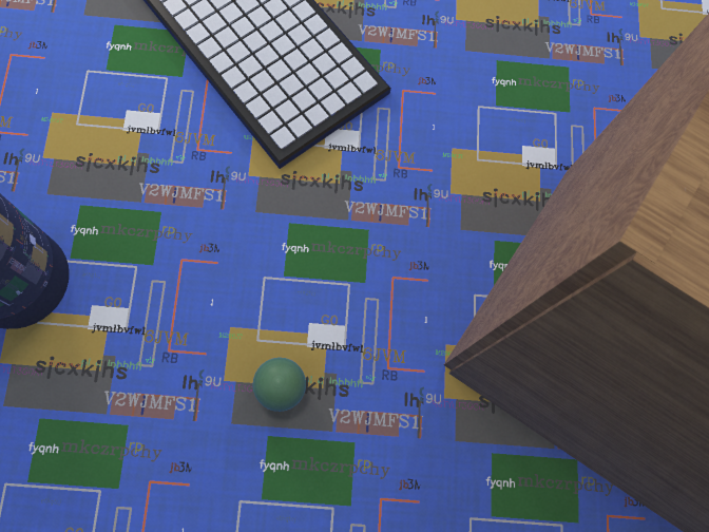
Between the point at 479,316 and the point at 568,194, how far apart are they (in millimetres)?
120

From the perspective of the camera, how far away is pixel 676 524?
1.818 feet

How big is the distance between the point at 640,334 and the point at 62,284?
45.8 cm

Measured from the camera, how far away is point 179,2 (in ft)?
2.125

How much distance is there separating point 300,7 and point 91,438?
0.430 meters

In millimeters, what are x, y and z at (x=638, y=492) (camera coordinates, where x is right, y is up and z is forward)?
(222, -177, 541)

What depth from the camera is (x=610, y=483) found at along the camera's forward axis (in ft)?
1.870

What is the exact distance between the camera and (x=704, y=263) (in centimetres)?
25.9

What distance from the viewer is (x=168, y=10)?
0.645 meters

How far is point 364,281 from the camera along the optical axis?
603mm

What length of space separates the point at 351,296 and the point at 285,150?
0.144m

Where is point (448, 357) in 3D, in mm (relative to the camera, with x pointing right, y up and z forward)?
(80, -77, 585)

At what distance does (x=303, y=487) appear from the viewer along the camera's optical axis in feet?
1.812

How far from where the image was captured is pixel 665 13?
70.1 cm

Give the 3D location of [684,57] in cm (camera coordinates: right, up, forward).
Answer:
(18.9, 12.0, 39.8)

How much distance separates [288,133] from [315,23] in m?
0.117

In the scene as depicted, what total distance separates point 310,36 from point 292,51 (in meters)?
0.022

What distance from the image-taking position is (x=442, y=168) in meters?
0.638
